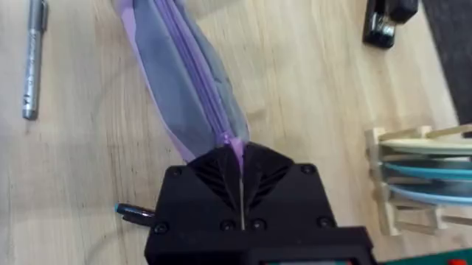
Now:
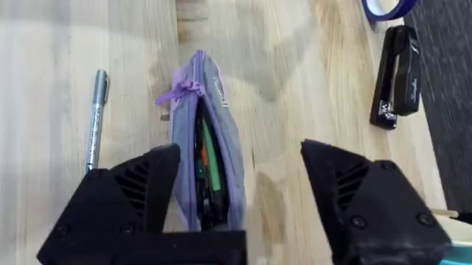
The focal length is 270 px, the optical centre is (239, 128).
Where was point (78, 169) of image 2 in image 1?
[16, 105]
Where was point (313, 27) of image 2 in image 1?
out of view
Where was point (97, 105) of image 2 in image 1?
[33, 31]
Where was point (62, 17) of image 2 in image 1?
out of view
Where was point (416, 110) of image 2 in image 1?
[415, 11]
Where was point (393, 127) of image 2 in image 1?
[390, 46]
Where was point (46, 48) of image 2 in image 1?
out of view
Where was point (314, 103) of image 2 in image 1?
[294, 22]
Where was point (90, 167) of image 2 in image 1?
[27, 100]
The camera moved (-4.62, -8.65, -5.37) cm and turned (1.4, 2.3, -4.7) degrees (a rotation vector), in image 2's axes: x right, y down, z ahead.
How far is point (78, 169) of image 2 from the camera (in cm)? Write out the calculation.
Match in image 1: (16, 105)
Lens distortion: small
With the camera's turn undone = (16, 105) rotated by (-1.4, -2.3, 4.7) degrees = (0, 92)
Shift in x = 0 - 78 = -78 px
Pixels from centre = 0 - 239 = -239 px
Depth = (focal length * move right - pixels from centre * move ahead) / shift = (270 * (-4.62) - (-239) * (-5.37)) / (-78) = (-1247.4 - 1283.43) / (-78) = -2530.83 / (-78) = 32.4 cm
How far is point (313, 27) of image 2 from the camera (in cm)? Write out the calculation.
Match in image 1: out of view, so can't triangulate
Depth by eye ~ 44.3 cm
